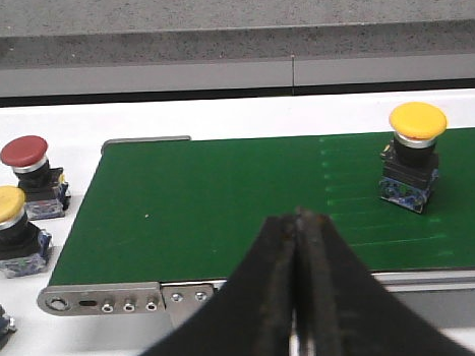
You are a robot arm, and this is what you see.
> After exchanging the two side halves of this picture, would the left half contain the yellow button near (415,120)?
Yes
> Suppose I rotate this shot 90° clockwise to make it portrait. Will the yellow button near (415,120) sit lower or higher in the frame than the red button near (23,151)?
Lower
